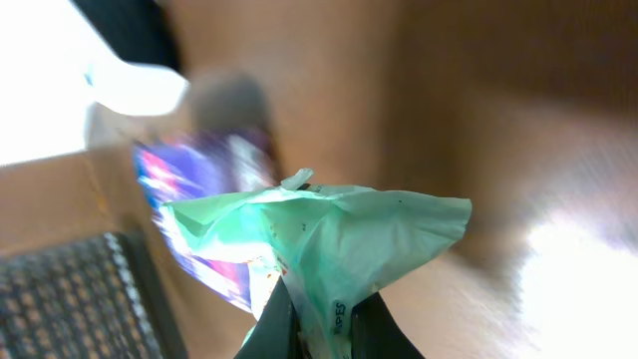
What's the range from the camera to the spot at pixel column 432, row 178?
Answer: It's 146 millimetres away.
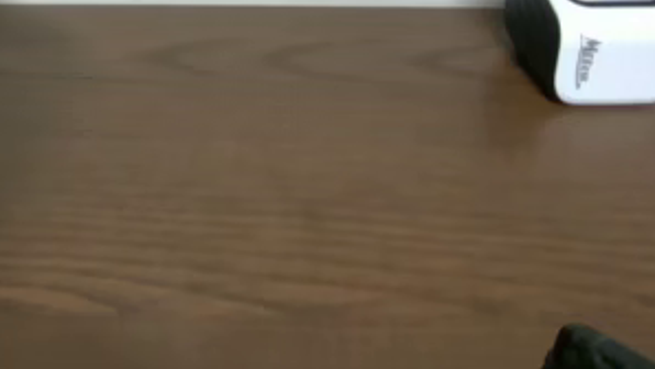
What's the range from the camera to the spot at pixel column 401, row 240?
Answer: It's 384 millimetres away.
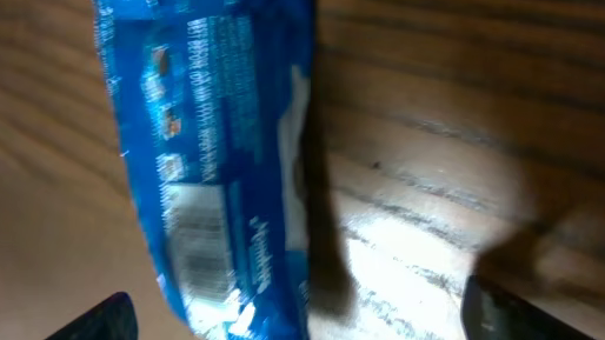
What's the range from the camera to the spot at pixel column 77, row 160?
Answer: It's 155 millimetres away.
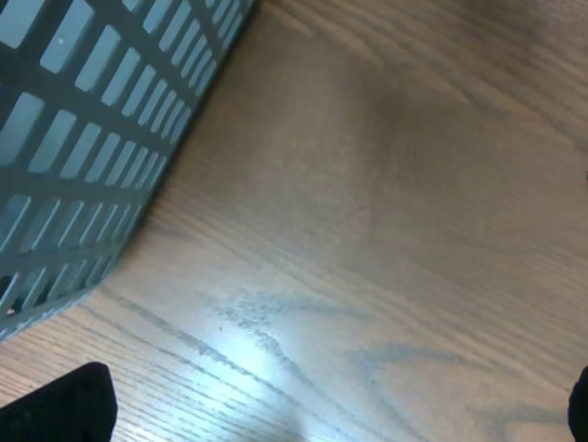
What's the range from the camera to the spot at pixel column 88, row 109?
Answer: It's 204 millimetres away.
